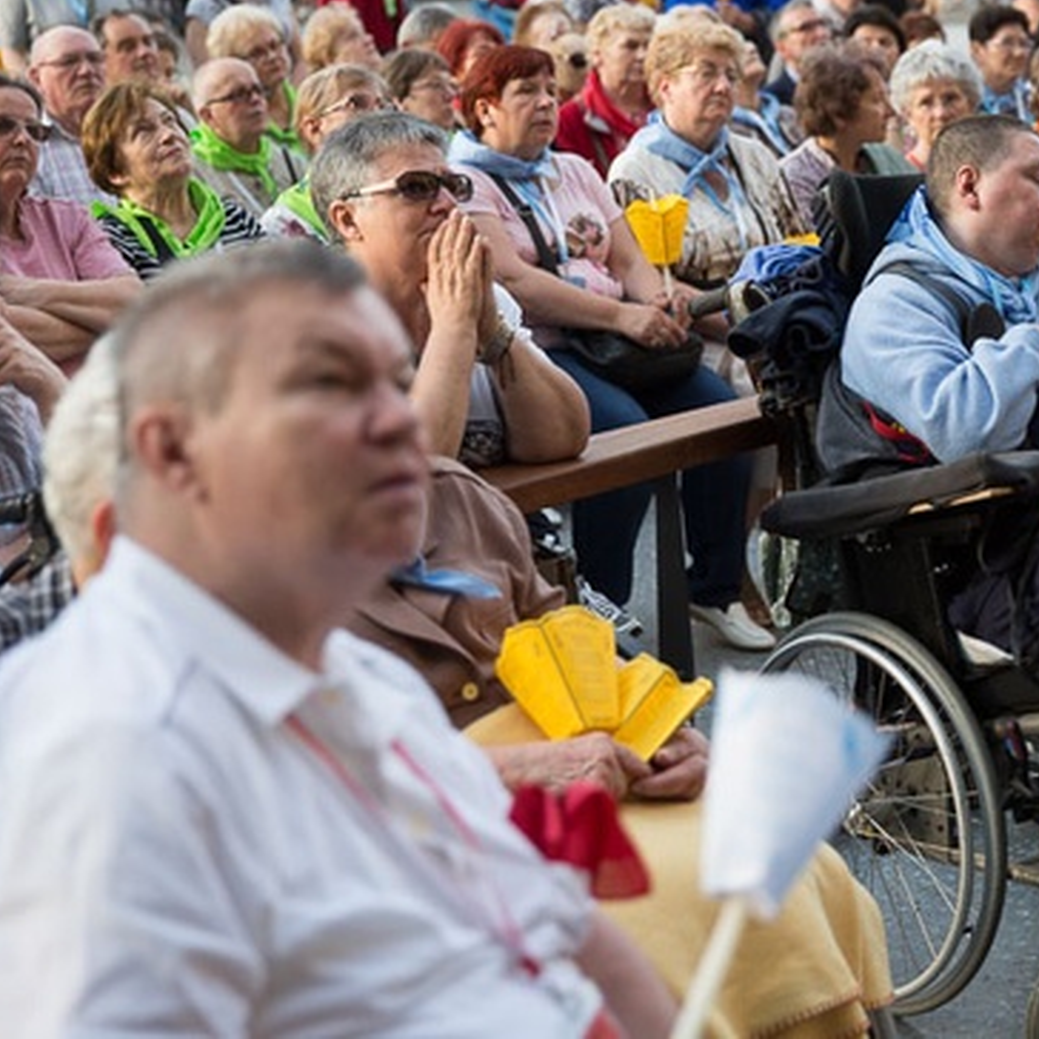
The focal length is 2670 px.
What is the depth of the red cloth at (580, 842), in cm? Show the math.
Endpoints: (533, 784), (638, 898)
Physical size ~ 14.1 cm
Size in the image = sqrt((638 - 533)**2 + (898 - 784)**2) = 155 px
Distance from the camera = focal length * physical size / size in the image = 2670 * 14.1 / 155 = 242.9 cm
